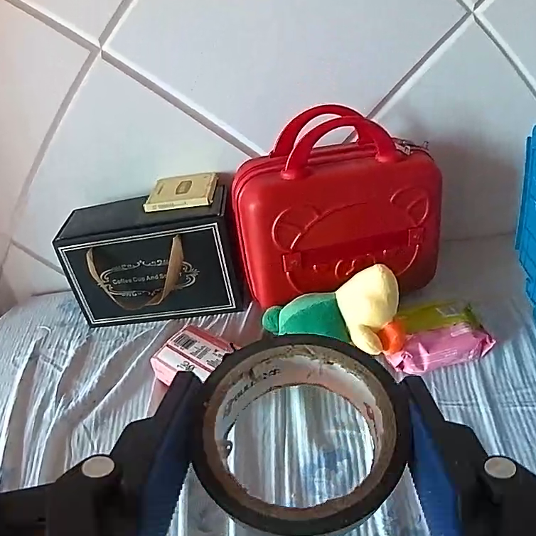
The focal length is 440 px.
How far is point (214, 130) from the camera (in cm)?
66.3
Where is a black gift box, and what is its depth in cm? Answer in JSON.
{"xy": [149, 262], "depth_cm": 63.1}
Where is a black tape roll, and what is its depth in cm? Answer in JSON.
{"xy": [256, 517], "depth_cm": 9.3}
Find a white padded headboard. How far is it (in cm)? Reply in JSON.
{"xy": [266, 3], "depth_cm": 55.2}
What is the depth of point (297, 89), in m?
0.634
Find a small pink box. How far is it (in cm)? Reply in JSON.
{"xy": [190, 351], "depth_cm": 56.4}
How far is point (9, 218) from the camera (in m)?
0.709
